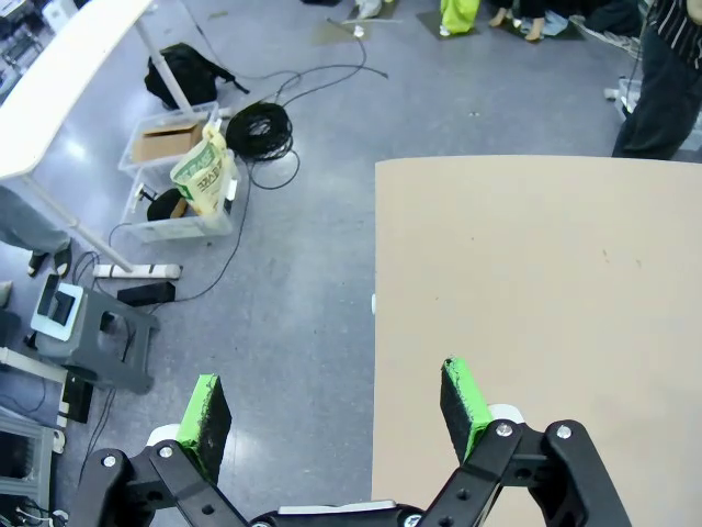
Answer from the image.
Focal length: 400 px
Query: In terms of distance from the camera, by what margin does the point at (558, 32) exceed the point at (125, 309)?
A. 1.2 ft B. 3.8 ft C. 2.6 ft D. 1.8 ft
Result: D
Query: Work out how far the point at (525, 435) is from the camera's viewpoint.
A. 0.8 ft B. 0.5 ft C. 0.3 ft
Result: C
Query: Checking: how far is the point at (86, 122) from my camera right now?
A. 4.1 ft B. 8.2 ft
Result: B
